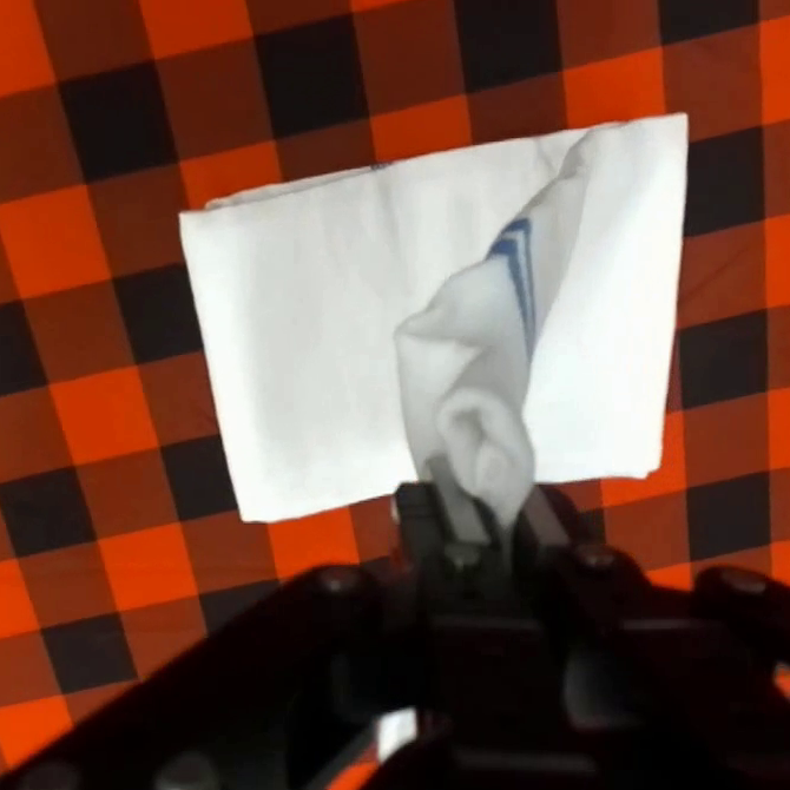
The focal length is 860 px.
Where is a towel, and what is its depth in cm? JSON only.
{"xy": [446, 330], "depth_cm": 17.1}
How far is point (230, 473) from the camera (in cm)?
41.0
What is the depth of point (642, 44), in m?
0.352
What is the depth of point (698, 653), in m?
0.100
